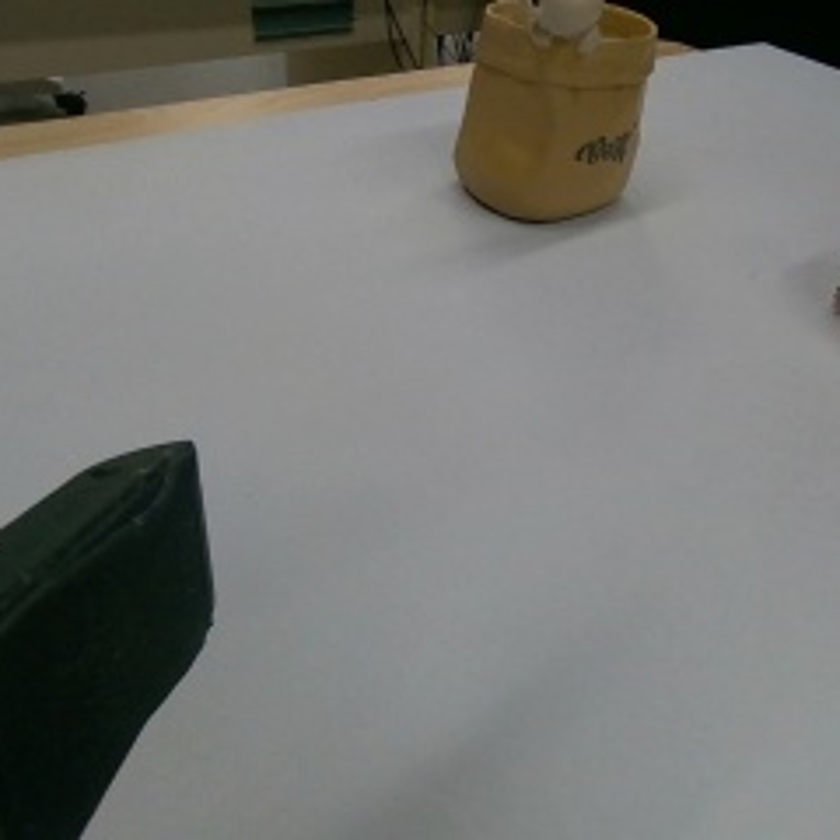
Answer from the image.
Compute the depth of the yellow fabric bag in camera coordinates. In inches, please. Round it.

12

